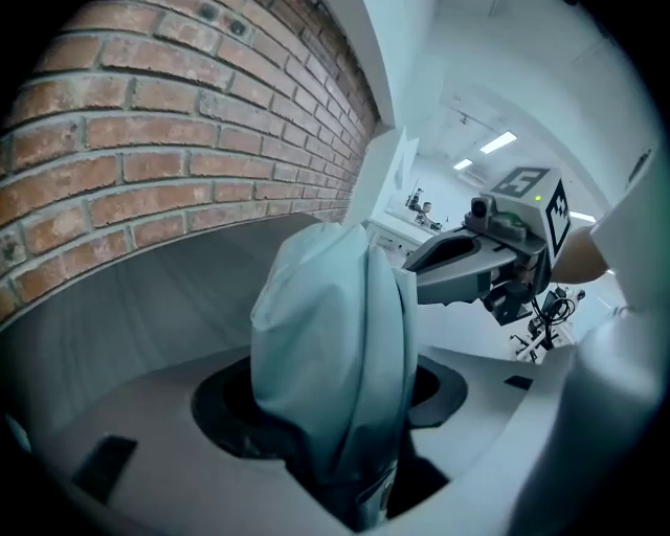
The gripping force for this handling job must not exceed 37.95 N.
Does the spot at pixel (269, 373) appear closer to the camera than the spot at pixel (458, 213) in this picture? Format: JSON
Answer: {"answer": true}
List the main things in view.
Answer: Brick wall, folded grey-green material, gripper device with black-and-white markers, ceiling lights
Check which of the fabric located at (335, 345) and the spot at pixel (454, 306) is farther from the camera. Format: JSON
Answer: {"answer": "spot at pixel (454, 306)"}
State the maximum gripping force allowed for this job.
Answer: The maximum gripping force allowed is 37.95 N.
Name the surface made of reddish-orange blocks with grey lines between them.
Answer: A brick wall
How far does the camera sit from the spot at pixel (454, 138) in inches? Format: JSON
Answer: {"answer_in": 96.2}
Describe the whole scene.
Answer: A wide-angle wrist view shows a folded, pale grey-green piece of material standing upright in the middle, close to the camera. A brick wall curves across the upper left. On the right, a grey gripper device with black-and-white square markers reaches in, with a white room and lit ceiling lights behind it.
The spot at pixel (354, 285) — depth in inches? Format: JSON
Answer: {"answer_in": 2.9}
